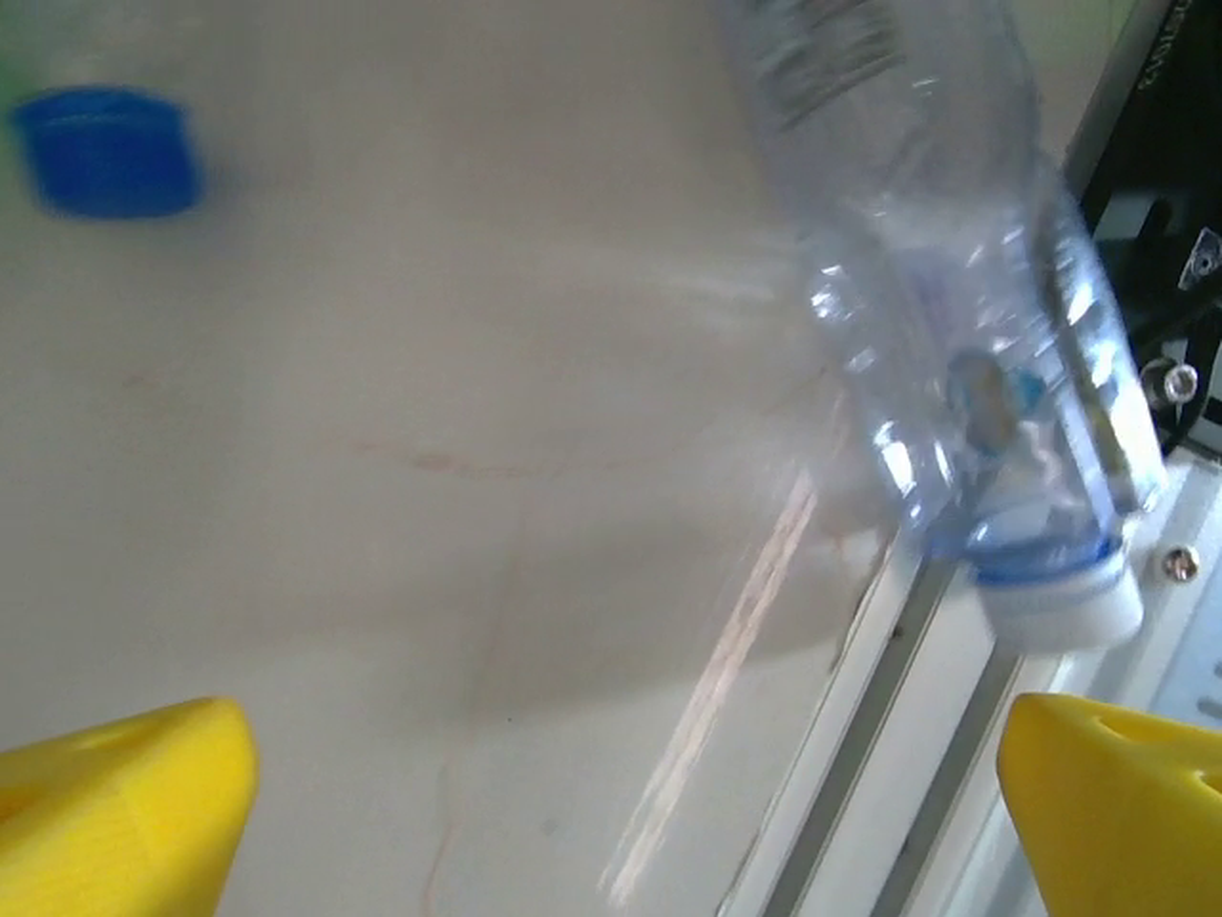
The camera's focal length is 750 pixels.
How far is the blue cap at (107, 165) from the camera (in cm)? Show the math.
Real size ≈ 2.5 cm
Endpoints: (103, 86), (110, 217)
Apparent size = √((110 - 103)² + (217 - 86)²) = 131 px
Distance from the camera = focal length × real size / apparent size = 750 × 2.5 / 131 = 14.3 cm
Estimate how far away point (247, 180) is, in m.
0.182
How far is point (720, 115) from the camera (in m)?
0.192
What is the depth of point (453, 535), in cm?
19.2
